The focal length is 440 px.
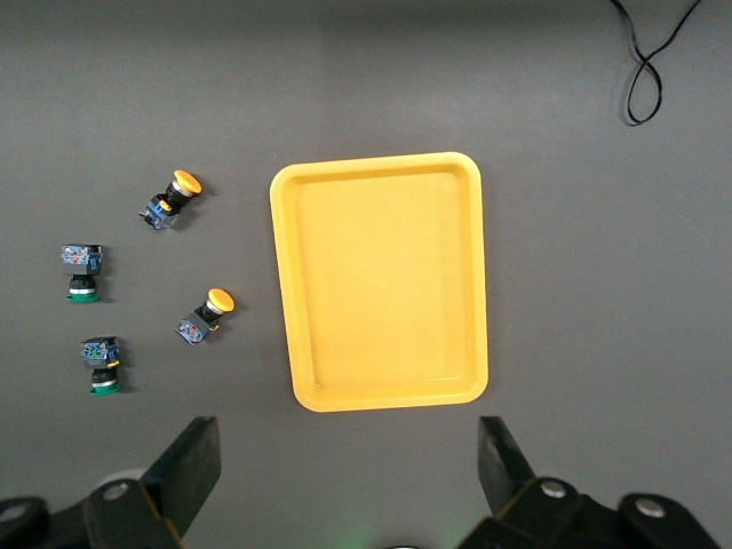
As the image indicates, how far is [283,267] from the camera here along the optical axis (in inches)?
22.81

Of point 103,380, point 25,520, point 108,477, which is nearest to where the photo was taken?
point 25,520

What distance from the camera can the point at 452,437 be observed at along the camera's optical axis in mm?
647

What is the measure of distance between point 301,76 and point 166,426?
0.54 meters

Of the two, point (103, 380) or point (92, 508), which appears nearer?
point (92, 508)

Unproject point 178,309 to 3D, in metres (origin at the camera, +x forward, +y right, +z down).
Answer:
(0.625, -0.269, 0.047)

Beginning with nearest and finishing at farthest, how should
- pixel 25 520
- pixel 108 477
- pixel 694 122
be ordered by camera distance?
pixel 25 520
pixel 694 122
pixel 108 477

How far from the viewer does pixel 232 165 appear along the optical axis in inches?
23.06

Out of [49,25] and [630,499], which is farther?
[49,25]

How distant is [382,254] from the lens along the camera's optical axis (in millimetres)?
599

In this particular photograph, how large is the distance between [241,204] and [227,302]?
0.14 metres

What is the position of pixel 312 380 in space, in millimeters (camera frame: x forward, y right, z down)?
(629, -80, 148)

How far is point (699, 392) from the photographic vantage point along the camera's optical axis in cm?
62.3

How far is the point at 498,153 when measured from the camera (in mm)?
572

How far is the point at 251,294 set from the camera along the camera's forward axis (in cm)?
61.7

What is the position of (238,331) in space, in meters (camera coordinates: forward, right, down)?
(0.628, -0.185, 0.078)

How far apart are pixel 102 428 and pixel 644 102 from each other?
34.75 inches

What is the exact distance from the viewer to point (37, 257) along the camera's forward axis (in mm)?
616

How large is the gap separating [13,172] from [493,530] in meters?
0.74

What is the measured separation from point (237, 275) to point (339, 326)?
0.16m

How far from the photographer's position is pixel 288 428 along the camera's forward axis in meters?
0.65

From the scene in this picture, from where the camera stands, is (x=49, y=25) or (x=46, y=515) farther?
(x=49, y=25)

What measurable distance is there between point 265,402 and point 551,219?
18.70 inches
